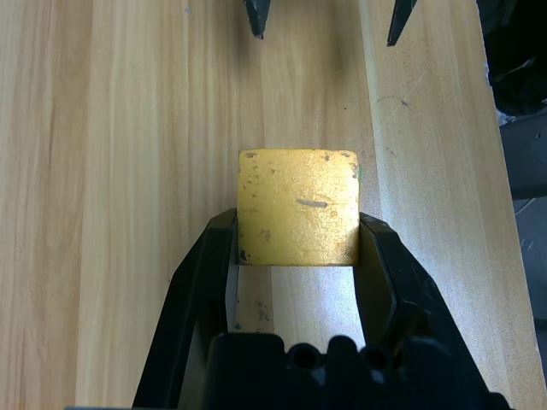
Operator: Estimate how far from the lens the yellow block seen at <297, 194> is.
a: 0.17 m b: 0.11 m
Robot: b
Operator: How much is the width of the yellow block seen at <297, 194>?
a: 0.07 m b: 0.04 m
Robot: b
